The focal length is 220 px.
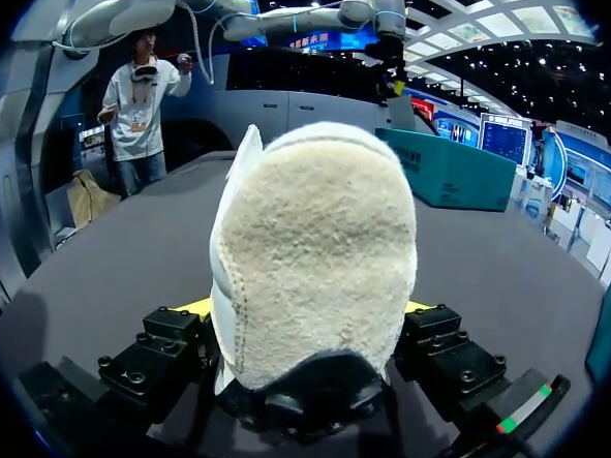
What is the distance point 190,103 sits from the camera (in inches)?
80.85

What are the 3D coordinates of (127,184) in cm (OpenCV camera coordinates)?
(-112.6, -26.6, 103.0)

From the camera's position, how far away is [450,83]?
379.0 centimetres

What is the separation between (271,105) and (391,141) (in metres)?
2.096

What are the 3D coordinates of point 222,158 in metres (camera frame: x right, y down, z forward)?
(-0.292, -0.246, 0.707)

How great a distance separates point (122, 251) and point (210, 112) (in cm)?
255.2

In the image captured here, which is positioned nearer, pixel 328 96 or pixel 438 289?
pixel 438 289

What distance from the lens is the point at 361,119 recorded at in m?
2.341

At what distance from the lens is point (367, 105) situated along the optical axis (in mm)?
2278

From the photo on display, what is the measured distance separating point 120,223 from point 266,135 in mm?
2342

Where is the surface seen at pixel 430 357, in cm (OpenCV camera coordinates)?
(4.3, 4.4, 5.6)

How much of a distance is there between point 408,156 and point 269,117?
2.179m

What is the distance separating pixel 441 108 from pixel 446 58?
5.040 feet

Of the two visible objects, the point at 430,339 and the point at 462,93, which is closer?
the point at 430,339

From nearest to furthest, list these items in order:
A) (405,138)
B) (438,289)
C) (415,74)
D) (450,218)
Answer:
(438,289), (450,218), (405,138), (415,74)

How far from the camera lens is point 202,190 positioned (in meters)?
0.382

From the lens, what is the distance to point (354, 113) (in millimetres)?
2303

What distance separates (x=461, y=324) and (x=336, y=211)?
0.169 m

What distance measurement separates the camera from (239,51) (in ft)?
6.241

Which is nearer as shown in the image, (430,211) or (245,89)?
(430,211)

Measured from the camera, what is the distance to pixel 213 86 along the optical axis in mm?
2028

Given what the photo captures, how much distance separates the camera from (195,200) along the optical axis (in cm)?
33.6

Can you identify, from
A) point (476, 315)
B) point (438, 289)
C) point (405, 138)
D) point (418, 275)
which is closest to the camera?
point (476, 315)
